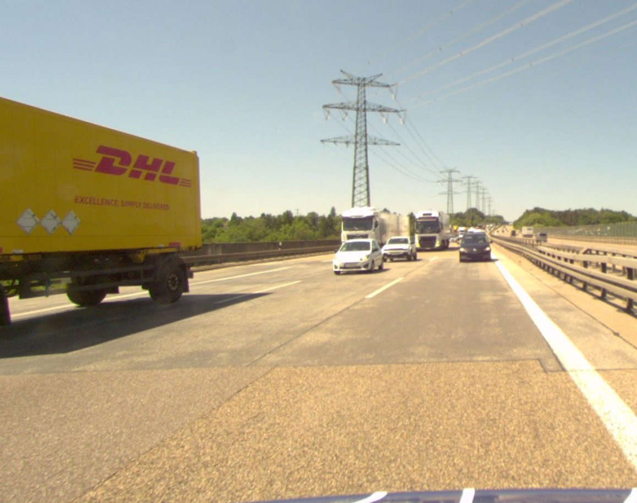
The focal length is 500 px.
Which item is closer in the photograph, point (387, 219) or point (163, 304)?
point (163, 304)

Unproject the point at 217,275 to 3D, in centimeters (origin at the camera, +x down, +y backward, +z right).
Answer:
(113, -2641, -420)

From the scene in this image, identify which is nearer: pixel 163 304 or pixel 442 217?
pixel 163 304

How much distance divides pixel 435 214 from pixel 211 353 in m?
41.1

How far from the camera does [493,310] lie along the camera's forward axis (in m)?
10.1

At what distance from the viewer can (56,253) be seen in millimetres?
11015

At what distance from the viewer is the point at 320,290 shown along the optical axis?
16317 mm

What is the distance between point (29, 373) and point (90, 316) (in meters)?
5.76

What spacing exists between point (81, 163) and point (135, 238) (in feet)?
6.83

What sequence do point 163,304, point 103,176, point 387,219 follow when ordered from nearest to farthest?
1. point 103,176
2. point 163,304
3. point 387,219

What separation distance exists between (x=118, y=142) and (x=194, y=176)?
115 inches

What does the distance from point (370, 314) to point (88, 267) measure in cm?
593

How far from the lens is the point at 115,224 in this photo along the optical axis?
40.9ft

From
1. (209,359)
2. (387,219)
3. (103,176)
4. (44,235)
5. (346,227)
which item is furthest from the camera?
(387,219)

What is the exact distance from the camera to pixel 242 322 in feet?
36.6

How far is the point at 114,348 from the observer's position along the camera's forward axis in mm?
9451

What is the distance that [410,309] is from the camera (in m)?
11.2

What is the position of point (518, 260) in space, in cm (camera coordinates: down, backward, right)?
(52, -2464, 1056)

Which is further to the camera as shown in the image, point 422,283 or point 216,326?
point 422,283

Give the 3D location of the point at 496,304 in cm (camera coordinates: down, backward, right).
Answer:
(123, -1081, 409)

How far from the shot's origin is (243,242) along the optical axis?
37787 millimetres

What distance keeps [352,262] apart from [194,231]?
7.58m

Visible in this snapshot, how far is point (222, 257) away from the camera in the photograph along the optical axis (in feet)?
107
